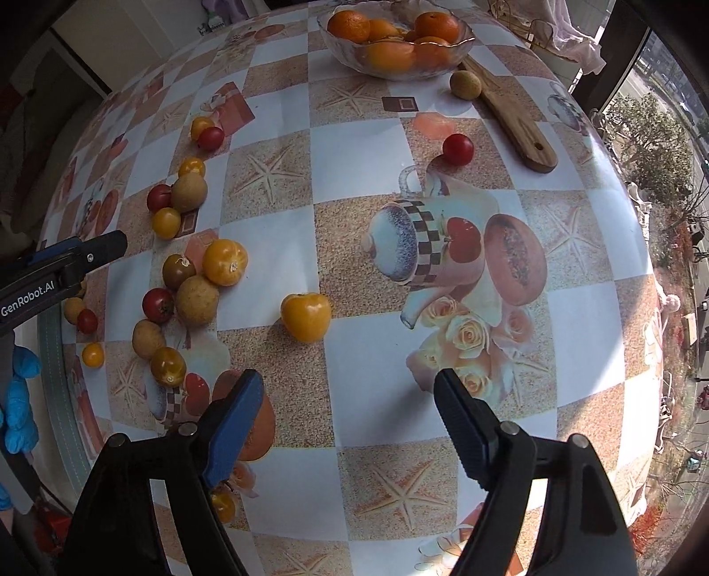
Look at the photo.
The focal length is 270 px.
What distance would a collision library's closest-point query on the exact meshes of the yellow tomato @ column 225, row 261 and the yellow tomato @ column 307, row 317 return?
~34 mm.
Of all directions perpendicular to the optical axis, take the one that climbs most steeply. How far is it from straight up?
~76 degrees.
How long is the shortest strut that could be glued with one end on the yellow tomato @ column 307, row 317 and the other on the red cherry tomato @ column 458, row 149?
~107 mm.
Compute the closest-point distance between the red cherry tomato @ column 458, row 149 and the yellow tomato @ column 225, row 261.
~126 mm.
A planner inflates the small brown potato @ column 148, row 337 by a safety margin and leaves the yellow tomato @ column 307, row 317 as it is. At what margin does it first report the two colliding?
~84 mm.
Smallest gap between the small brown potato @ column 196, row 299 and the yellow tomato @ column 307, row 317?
~41 mm.
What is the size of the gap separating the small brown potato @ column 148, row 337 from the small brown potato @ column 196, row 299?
~26 mm.
